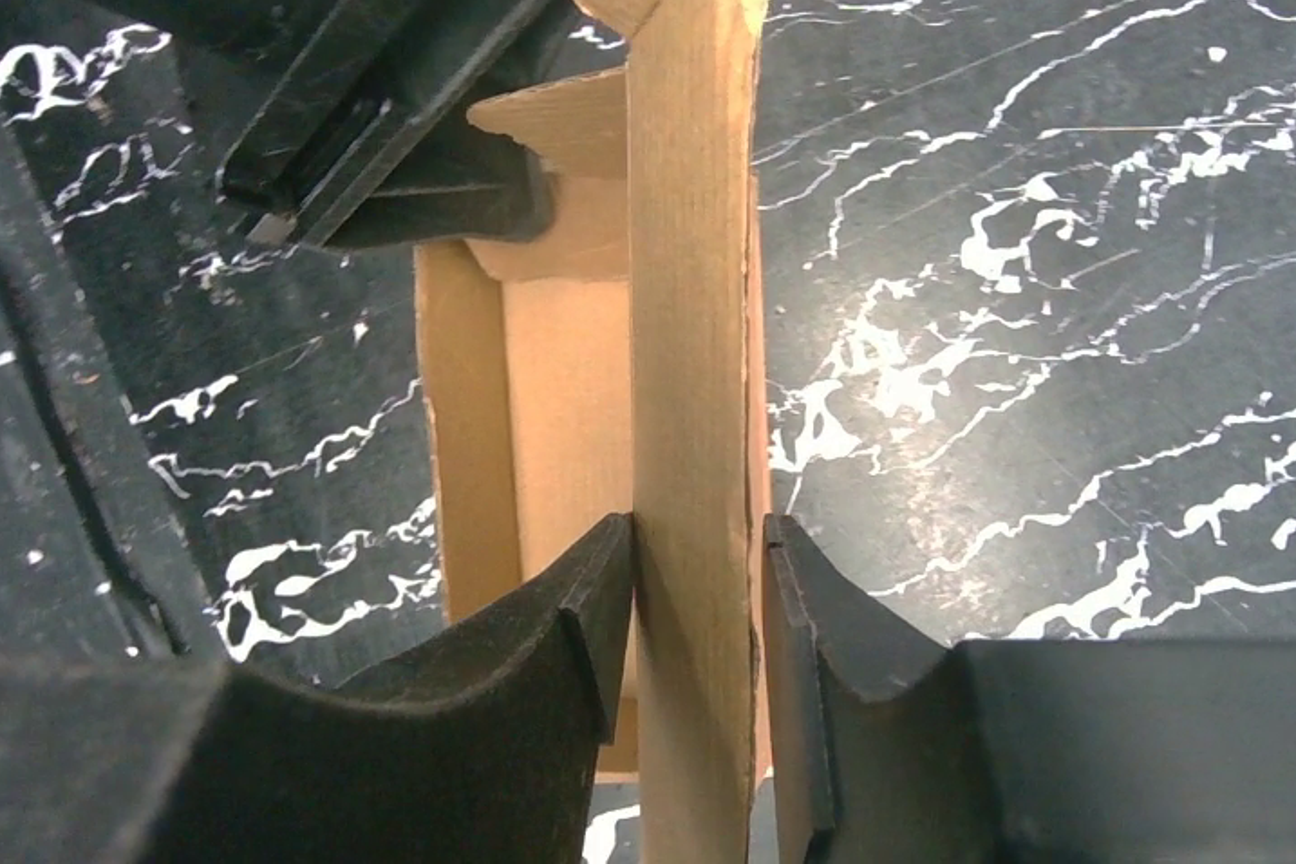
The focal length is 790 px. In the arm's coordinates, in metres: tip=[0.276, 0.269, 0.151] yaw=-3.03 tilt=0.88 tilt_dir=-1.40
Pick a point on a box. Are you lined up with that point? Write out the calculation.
Box: pixel (591, 367)
Going straight down, the gripper lands at: (693, 530)
Offset right in the picture: about -0.048 m
Offset up in the picture: about 0.043 m
Picture right, in the arm's axes = (cos(yaw), sin(yaw)) = (cos(-3.03), sin(-3.03)) = (-0.994, -0.111)
Picture up, in the arm's axes = (-sin(yaw), cos(yaw)) = (0.111, -0.994)
Move = offset right * picture right + offset up * picture up = -0.048 * (-0.994, -0.111) + 0.043 * (0.111, -0.994) = (0.052, -0.037) m
Target = tip + move = (0.276, 0.269) + (0.052, -0.037) = (0.328, 0.232) m
Length of the move = sqrt(0.052^2 + (-0.037)^2) = 0.064 m
Lined up (within 0.02 m)? 0.064 >= 0.02, so no
